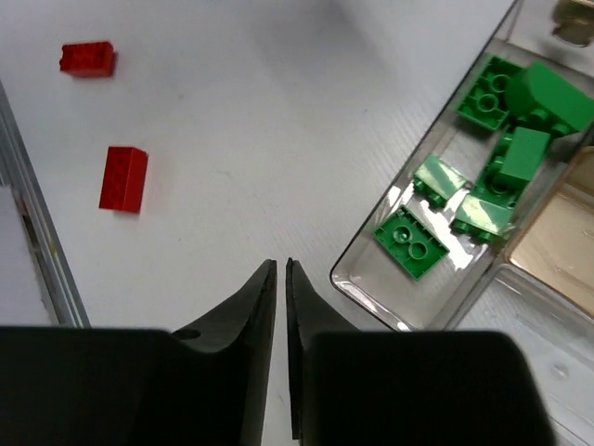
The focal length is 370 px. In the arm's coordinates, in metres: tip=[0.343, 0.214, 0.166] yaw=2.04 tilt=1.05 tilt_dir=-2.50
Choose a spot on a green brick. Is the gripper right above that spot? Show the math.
Green brick: at (548, 104)
Where the gripper would land: (345, 274)
Error right in the image ≈ 0.135 m
Error up in the image ≈ 0.101 m
Image right, in the arm's axes = (cos(yaw), sin(yaw)) = (cos(2.04), sin(2.04)) = (-0.452, 0.892)
Image up, in the arm's axes = (-sin(yaw), cos(yaw)) = (-0.892, -0.452)
Move = error right * image right + error up * image up = 0.135 * (-0.452, 0.892) + 0.101 * (-0.892, -0.452) = (-0.151, 0.075) m
New position = tip + move = (0.343, 0.214) + (-0.151, 0.075) = (0.192, 0.289) m
Length of the move = sqrt((-0.151)^2 + 0.075^2) = 0.169 m
Lined up (within 0.02 m)? 0.169 >= 0.02, so no
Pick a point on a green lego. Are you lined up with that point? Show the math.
Green lego: at (403, 236)
Where the gripper would land: (345, 274)
Error right in the image ≈ 0.047 m
Error up in the image ≈ 0.028 m
Image right, in the arm's axes = (cos(yaw), sin(yaw)) = (cos(2.04), sin(2.04)) = (-0.452, 0.892)
Image up, in the arm's axes = (-sin(yaw), cos(yaw)) = (-0.892, -0.452)
Move = error right * image right + error up * image up = 0.047 * (-0.452, 0.892) + 0.028 * (-0.892, -0.452) = (-0.046, 0.029) m
New position = tip + move = (0.343, 0.214) + (-0.046, 0.029) = (0.297, 0.243) m
Length of the move = sqrt((-0.046)^2 + 0.029^2) = 0.054 m
Lined up (within 0.02 m)? 0.054 >= 0.02, so no
